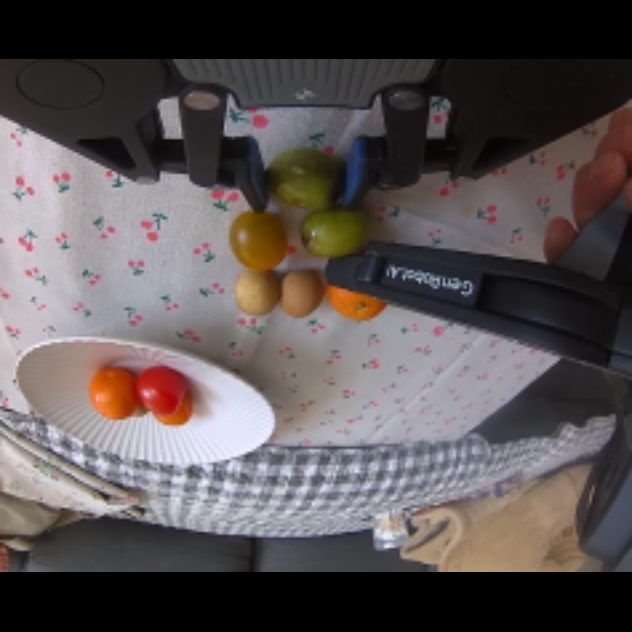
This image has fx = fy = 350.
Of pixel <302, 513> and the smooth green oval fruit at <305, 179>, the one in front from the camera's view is the smooth green oval fruit at <305, 179>.
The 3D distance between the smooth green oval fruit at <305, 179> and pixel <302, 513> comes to 487 mm.
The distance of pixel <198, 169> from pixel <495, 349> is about 328 mm.
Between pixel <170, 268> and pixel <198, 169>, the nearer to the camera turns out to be pixel <198, 169>.
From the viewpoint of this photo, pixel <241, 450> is 310 mm away.
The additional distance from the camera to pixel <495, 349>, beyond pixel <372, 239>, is 124 mm.
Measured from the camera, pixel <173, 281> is 200 mm away.
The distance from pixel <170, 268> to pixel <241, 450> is 198 mm.
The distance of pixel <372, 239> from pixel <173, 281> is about 122 mm.
